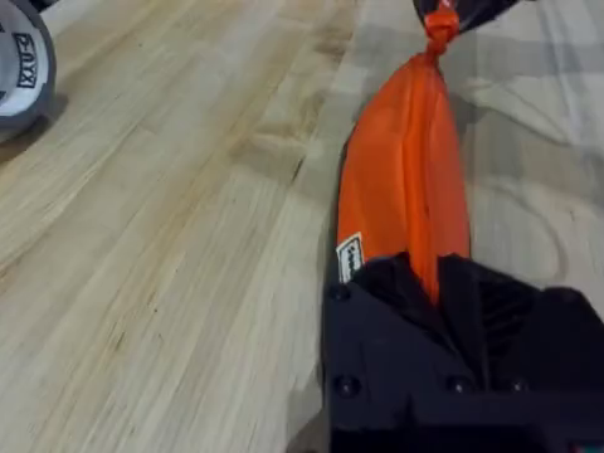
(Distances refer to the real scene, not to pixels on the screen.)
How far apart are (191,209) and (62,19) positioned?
304 mm

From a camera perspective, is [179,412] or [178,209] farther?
[178,209]

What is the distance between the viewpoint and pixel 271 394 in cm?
23.8

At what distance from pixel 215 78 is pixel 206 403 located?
0.299 m

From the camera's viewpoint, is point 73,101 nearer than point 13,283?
No

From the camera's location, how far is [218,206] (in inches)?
12.66

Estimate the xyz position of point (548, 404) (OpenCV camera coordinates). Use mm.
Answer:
(48, 35, 87)

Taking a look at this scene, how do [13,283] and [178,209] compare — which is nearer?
[13,283]

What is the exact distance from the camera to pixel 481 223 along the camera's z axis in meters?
0.329

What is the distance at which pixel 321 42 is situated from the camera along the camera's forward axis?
0.485 meters

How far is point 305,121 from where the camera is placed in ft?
1.288

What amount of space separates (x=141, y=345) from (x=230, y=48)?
322 millimetres

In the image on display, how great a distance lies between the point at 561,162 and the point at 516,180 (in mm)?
55

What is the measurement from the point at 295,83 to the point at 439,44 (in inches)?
7.71

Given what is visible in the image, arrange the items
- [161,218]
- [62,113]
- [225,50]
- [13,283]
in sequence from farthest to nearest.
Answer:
[225,50]
[62,113]
[161,218]
[13,283]

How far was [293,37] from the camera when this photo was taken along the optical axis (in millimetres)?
487

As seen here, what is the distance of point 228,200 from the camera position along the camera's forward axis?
326 millimetres

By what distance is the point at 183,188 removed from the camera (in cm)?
33.1

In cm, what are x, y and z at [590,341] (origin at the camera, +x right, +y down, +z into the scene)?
(7.4, 2.9, 11.4)

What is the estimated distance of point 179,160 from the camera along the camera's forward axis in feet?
1.148

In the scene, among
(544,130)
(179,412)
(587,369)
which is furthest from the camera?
(544,130)

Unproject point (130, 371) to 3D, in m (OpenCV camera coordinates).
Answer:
(-0.090, 0.076, 0.242)

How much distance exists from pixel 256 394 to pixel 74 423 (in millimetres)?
87
